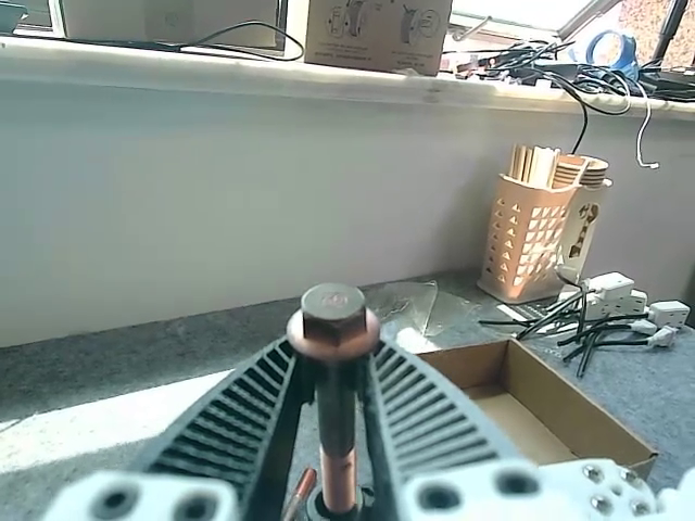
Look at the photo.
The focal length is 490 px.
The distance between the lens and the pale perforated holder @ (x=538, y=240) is 63 centimeters.
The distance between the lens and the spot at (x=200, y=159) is 48 centimeters.
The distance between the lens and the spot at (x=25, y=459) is 34 centimeters.
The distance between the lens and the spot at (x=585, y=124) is 73 centimeters.
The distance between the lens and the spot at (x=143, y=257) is 49 centimeters.
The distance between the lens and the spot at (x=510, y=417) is 43 centimeters.
